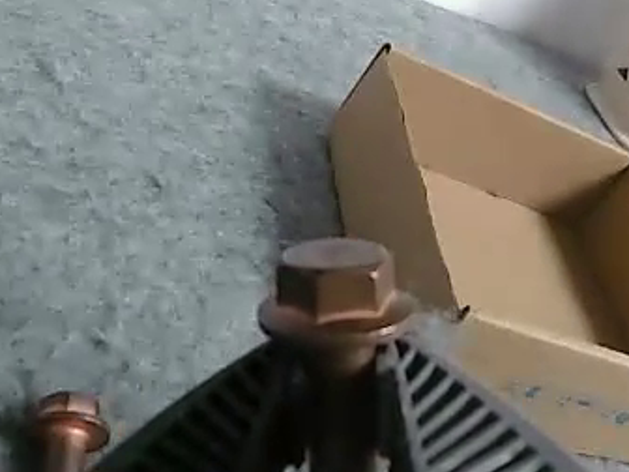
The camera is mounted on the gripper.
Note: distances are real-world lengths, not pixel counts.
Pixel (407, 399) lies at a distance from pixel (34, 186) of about 19.6 cm.
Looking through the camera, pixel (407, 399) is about 10.4 cm away.
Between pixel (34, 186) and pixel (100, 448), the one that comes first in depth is pixel (100, 448).
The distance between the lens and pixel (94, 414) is 21.1 cm.
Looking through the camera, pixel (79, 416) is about 20.8 cm away.
